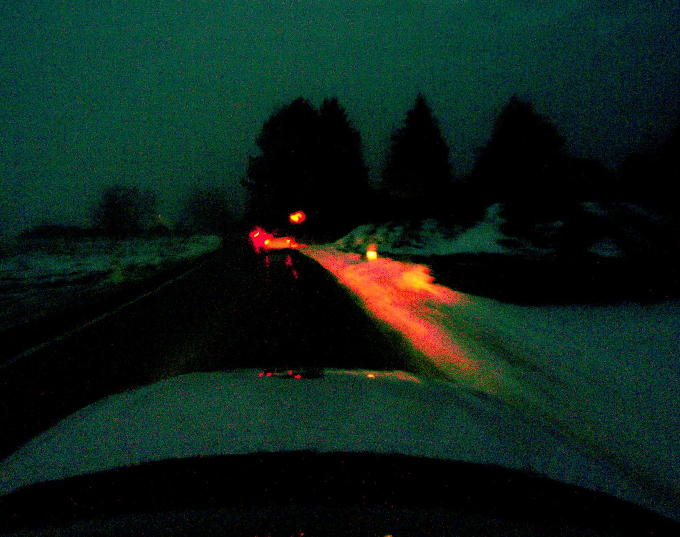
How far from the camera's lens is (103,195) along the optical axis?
337 inches

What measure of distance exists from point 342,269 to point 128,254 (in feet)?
19.5

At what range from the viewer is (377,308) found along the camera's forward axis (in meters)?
6.85

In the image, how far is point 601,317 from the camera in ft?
25.1

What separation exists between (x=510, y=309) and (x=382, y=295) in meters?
2.39

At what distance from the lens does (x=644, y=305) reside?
864 centimetres

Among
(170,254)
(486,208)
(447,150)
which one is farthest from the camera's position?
(447,150)

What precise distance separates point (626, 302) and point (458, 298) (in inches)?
152

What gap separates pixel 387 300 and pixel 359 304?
683mm

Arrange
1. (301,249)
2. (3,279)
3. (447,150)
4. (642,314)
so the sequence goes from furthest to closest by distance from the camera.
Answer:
(447,150) → (301,249) → (3,279) → (642,314)

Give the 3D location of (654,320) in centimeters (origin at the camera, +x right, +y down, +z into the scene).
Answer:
(557, 85, 771)

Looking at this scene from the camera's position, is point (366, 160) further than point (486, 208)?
No

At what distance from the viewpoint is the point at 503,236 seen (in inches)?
502

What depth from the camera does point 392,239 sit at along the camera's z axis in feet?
68.4

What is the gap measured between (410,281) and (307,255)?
12084mm

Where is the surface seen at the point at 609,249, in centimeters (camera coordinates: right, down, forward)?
(776, -65, 1214)

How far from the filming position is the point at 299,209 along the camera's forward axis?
31229mm

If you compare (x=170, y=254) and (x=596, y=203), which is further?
(x=170, y=254)

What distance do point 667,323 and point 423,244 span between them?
1418 cm

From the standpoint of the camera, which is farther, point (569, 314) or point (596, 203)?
point (596, 203)

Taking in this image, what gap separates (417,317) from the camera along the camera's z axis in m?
5.69

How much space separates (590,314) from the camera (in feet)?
25.9

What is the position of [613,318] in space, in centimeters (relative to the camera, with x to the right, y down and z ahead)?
(486, 83, 765)
